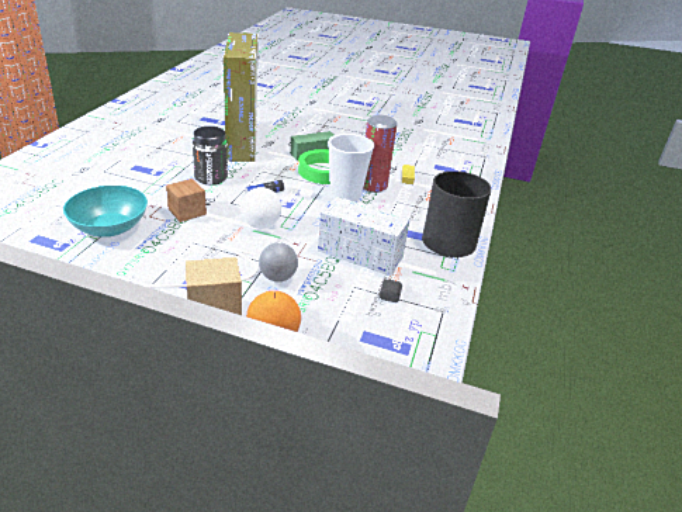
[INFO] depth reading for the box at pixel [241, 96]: 105.8 centimeters
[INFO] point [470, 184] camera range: 94.5 centimeters
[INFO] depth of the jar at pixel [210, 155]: 101.0 centimeters
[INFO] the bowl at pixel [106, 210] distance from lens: 94.0 centimeters
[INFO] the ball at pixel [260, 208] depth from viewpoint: 90.5 centimeters
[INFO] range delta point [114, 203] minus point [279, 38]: -90.7 centimeters
